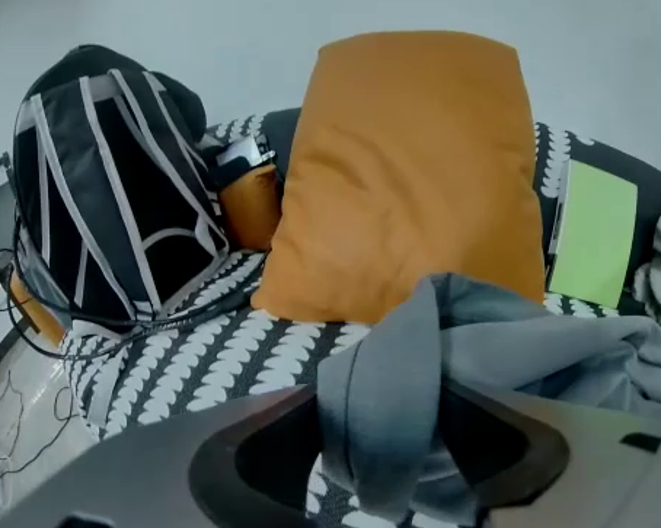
Prompt: From the camera, how far is the orange cushion at [414, 173]? Give it in cm.
Response: 20.6 cm

Prompt: From the camera, how far is the surface at [415, 232]? Give it in cm.
Response: 20.7 cm

Prompt: From the camera, how far is the surface at [323, 329]? Give it in cm.
Response: 24.7 cm

Prompt: From the camera, how far is the surface at [217, 291]? Give it in cm.
Response: 30.5 cm

Prompt: From the camera, how far is the surface at [275, 264]? Give it in cm.
Response: 27.8 cm

Prompt: From the camera, how far is the surface at [533, 205]? Give it in cm.
Response: 17.4 cm

Prompt: Along the viewing direction, how far away is the surface at [511, 280]? Give it in cm.
Response: 18.3 cm

